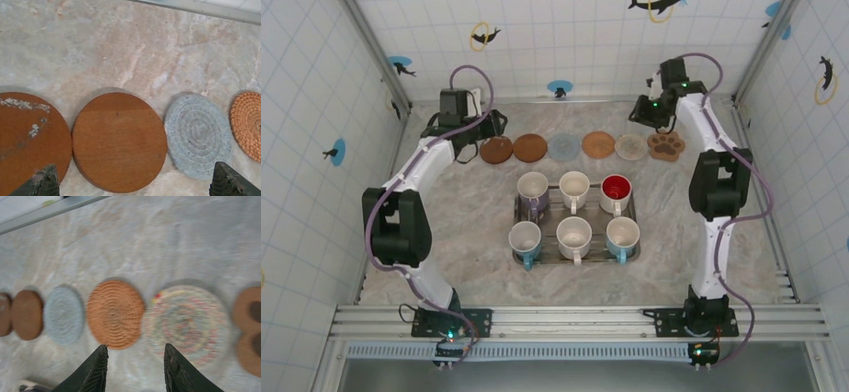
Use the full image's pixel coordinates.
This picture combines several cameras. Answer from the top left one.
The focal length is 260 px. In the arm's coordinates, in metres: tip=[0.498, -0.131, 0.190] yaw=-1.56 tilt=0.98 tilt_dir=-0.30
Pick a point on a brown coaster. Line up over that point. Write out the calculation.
Brown coaster: at (119, 141)
Where the gripper would land: (55, 194)
Error right in the image ≈ 0.060 m
Error up in the image ≈ 0.054 m
Image right, in the arm's axes = (cos(yaw), sin(yaw)) = (cos(-1.56), sin(-1.56)) = (0.011, -1.000)
Image up, in the arm's axes = (-sin(yaw), cos(yaw)) = (1.000, 0.011)
Move = error right × image right + error up × image up = 0.060 × (0.011, -1.000) + 0.054 × (1.000, 0.011) = (0.055, -0.059) m
Goal = tip + move = (0.498, -0.131) + (0.055, -0.059) = (0.553, -0.190) m
Distance to move = √(0.055² + (-0.059)²) = 0.081 m
Already lined up (within 0.02 m)? 0.081 ≥ 0.02, so no
